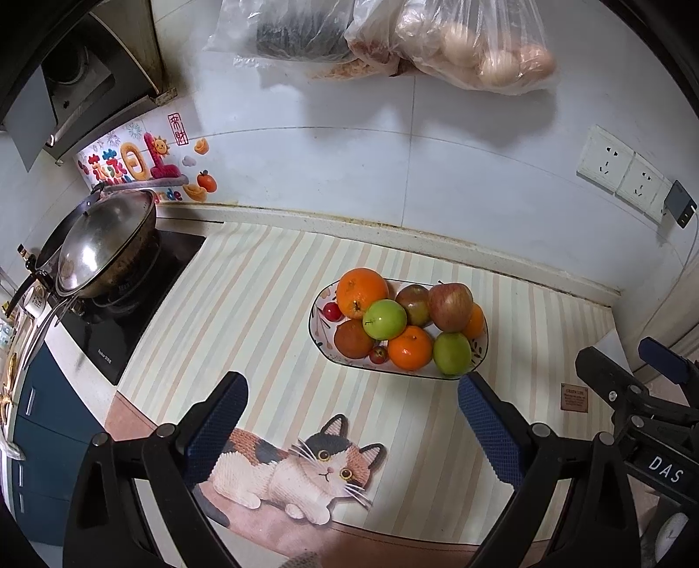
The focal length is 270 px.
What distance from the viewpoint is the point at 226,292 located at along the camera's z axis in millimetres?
470

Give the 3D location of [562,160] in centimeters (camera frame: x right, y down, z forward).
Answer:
(30.6, -19.8, 26.0)

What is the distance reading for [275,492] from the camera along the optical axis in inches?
10.90

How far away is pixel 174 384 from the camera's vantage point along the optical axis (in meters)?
0.364

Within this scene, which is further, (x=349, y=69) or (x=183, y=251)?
(x=183, y=251)

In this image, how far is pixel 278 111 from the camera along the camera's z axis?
1.127ft

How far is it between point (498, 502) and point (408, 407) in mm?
207

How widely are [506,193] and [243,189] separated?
0.508 metres

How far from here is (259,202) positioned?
0.531m

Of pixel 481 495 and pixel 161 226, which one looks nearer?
pixel 481 495

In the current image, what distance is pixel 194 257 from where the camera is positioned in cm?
52.7

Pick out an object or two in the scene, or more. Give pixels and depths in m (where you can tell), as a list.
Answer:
- patterned white plate (322, 345): 0.375 m
- black hob (131, 302): 0.437 m
- covered wok (103, 245)
- red apple (451, 300): 0.309 m
- brown fruit (352, 339): 0.345 m

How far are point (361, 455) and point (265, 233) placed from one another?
0.469m

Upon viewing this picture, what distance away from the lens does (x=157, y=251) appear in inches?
18.72

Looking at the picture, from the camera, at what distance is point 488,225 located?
411 mm

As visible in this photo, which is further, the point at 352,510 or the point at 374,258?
the point at 374,258

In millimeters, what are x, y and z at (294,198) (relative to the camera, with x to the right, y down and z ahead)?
(-112, -194, 497)

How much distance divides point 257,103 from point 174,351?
44.9 centimetres
